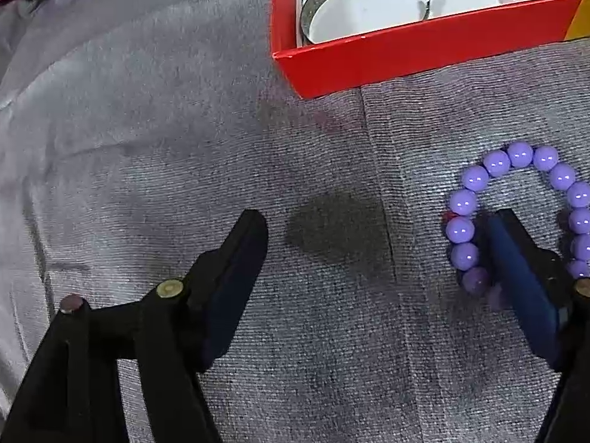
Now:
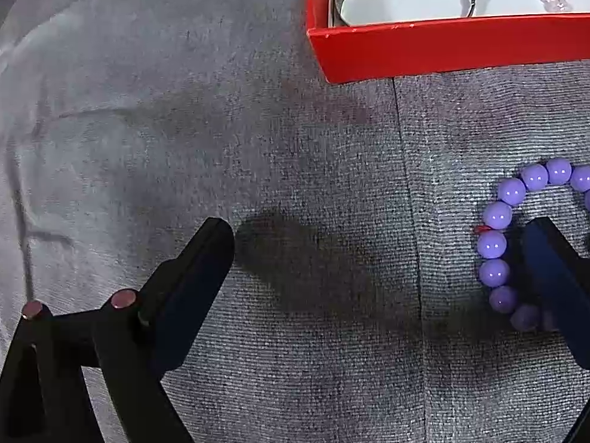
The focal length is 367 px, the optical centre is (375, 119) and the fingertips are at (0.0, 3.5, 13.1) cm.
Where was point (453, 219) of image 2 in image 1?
[421, 210]
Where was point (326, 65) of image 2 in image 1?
[296, 83]
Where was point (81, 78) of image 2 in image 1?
[85, 118]
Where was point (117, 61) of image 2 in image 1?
[116, 99]
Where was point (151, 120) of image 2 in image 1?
[149, 150]
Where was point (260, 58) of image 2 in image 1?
[241, 84]
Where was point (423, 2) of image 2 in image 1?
[384, 13]
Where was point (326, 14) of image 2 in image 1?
[293, 36]
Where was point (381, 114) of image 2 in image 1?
[350, 121]
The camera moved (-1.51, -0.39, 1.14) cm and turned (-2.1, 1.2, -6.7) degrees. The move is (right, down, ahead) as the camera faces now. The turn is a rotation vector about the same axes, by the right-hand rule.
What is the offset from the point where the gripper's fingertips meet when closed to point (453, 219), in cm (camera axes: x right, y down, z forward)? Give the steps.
Match in image 1: (421, 210)
Lens distortion: small
Without the rotation = (421, 210) rotated by (2.1, -1.2, 6.7) degrees = (403, 200)
Shift in x = 403 - 453 = -50 px
Pixels from centre = 403 - 375 = 28 px
Depth = (focal length * move right - pixels from centre * move ahead) / shift = (367 * (-1.51) - 28 * 1.14) / (-50) = (-554.17 - 31.92) / (-50) = -586.09 / (-50) = 11.7 cm
Right of the camera ~ 2.6 cm
Down from the camera ~ 3.3 cm
Offset = (right, down, depth) - fingertips = (2.6, 3.3, 11.7) - (0.0, 3.5, 13.1) = (2.6, -0.2, -1.4) cm
Between the fingers? maybe
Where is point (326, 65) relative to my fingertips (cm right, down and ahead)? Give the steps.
Match in image 1: (296, 83)
Lens distortion: small
Without the rotation = (296, 83) rotated by (2.1, -1.2, 6.7) degrees = (293, 60)
Shift in x = 293 - 326 = -33 px
Pixels from centre = 293 - 375 = -82 px
Depth = (focal length * move right - pixels from centre * move ahead) / shift = (367 * (-1.51) - (-82) * 1.14) / (-33) = (-554.17 - (-93.48)) / (-33) = -460.69 / (-33) = 14.0 cm
Right of the camera = (x - centre x) * depth / focal length = (326 - 375) * 14.0 / 367 = -1.9 cm
Down from the camera = (y - centre y) * depth / focal length = (65 - 119) * 14.0 / 367 = -2.1 cm
Offset = (right, down, depth) - fingertips = (-1.9, -2.1, 14.0) - (0.0, 3.5, 13.1) = (-1.9, -5.6, 0.9) cm
Between the fingers? no
